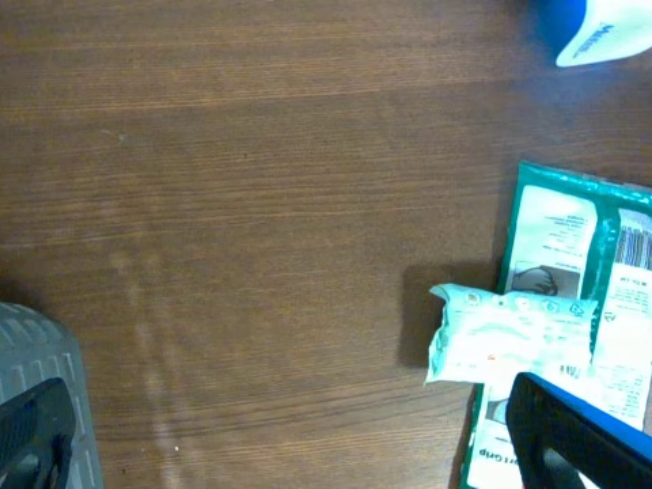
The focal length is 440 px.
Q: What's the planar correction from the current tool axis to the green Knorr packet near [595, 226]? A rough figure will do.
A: It's 25cm right and 7cm down.
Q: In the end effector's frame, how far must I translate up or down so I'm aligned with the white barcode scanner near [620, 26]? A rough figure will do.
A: It's 8cm up in the gripper's frame.
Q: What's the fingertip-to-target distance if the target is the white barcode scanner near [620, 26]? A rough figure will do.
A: It measures 41cm.
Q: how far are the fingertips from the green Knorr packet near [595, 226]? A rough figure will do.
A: About 36cm.
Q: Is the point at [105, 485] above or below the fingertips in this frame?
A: The point at [105, 485] appears below the fingertips in the frame.
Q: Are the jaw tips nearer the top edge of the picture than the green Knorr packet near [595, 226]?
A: No.
